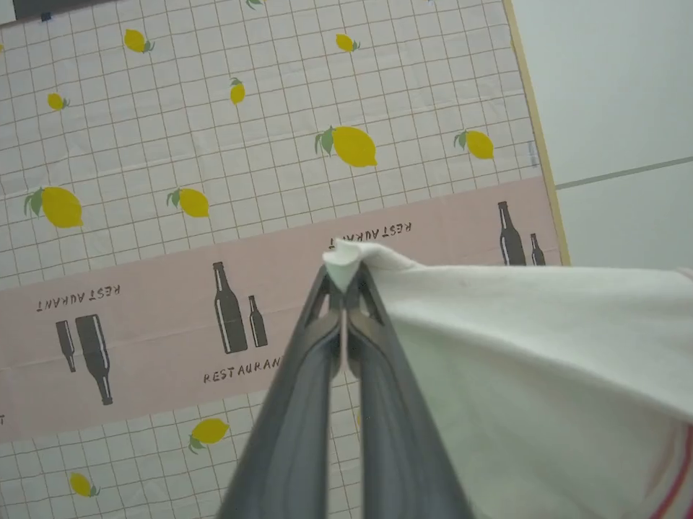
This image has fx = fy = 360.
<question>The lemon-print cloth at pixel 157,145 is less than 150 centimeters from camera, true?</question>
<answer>Yep</answer>
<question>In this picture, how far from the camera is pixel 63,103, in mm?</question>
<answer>633</answer>
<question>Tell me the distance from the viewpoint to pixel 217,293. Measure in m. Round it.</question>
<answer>0.67</answer>
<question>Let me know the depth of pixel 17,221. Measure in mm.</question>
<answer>629</answer>
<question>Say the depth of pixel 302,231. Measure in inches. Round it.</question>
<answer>27</answer>
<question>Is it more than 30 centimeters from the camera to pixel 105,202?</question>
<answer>Yep</answer>
